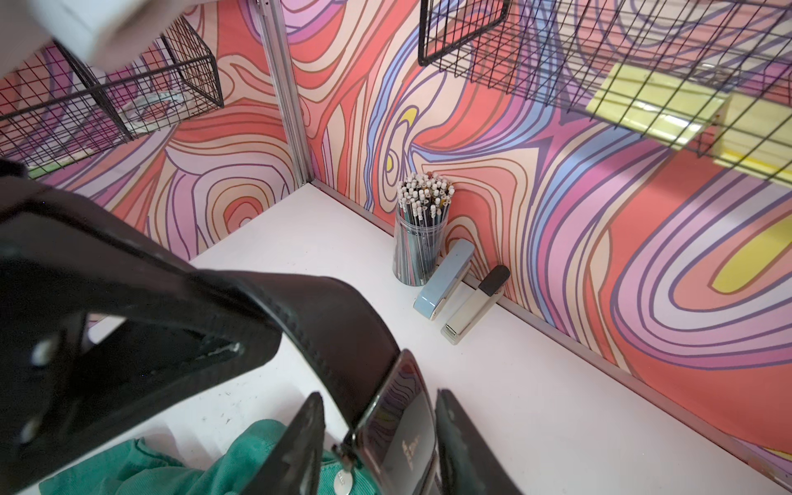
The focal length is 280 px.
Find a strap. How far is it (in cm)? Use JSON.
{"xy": [314, 308], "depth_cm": 10.0}
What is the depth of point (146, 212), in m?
0.519
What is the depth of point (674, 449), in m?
0.374
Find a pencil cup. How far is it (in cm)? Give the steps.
Position in the image: (419, 241)
Edge pixels: (395, 249), (438, 252)
Size in pixels = sqrt((438 - 395)^2 + (252 - 249)^2) = 43 px
Real size: about 7.6 cm
Distance = focal length * real size / size in pixels = 280 * 7.6 / 43 = 49.5 cm
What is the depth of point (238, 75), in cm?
52.8
